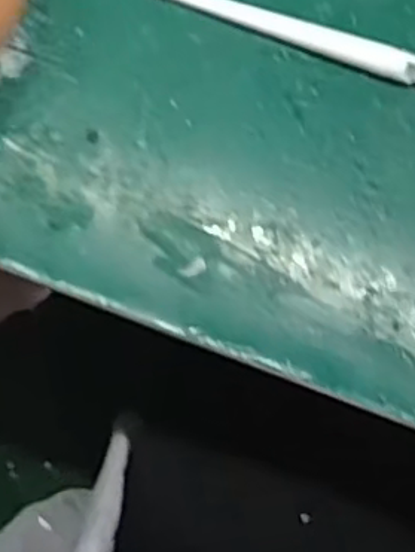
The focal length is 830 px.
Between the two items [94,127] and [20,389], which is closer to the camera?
[94,127]

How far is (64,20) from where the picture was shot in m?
0.343

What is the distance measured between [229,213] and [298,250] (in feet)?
0.103

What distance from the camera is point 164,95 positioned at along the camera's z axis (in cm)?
34.0

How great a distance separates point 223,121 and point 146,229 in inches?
2.15

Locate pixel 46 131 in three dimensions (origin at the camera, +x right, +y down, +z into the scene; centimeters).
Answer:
(-6.4, -5.8, 33.8)

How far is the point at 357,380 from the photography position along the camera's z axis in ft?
1.073

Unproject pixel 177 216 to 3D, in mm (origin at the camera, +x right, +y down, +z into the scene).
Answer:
(-12, -24, 335)

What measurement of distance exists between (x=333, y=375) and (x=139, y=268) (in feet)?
0.288

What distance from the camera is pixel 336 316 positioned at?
1.079 feet

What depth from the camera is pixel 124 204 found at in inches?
13.18

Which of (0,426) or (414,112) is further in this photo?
(0,426)

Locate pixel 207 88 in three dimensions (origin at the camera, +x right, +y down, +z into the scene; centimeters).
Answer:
(0.0, -7.7, 34.1)

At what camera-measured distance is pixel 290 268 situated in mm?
331

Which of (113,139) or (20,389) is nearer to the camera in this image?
(113,139)

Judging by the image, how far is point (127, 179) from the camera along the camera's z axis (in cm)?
33.6

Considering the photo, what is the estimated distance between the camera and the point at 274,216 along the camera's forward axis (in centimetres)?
33.5

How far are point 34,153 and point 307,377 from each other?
0.139 metres

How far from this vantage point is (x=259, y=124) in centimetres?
33.9

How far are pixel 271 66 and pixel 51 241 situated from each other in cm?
11.4

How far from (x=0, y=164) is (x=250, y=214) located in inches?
3.94
